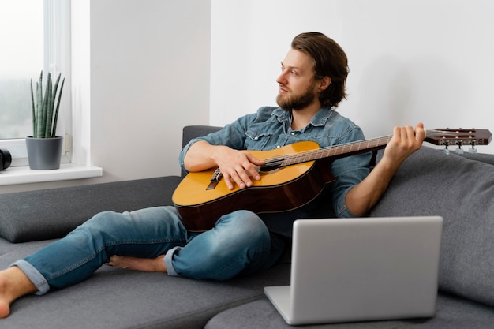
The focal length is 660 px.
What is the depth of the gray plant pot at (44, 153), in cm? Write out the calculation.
Edge pixels: (26, 151), (61, 151)
Real size ≈ 17.0 cm
Apparent size = 61 - 26 = 35 px
Depth = focal length * real size / apparent size = 660 * 17.0 / 35 = 320.6 cm
